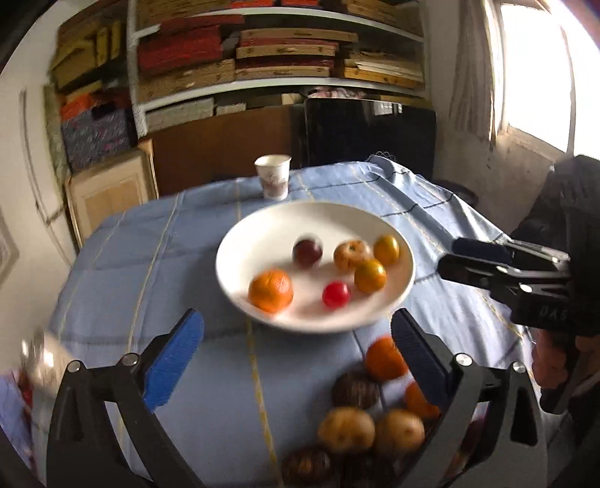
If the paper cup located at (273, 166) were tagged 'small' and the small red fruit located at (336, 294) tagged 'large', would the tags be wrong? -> yes
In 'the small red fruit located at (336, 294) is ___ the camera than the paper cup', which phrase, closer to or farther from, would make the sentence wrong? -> farther from
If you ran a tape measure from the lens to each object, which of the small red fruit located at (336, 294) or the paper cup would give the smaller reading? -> the small red fruit
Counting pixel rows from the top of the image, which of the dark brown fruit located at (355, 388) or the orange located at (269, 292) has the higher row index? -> the dark brown fruit
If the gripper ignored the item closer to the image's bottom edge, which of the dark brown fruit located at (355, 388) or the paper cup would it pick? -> the paper cup
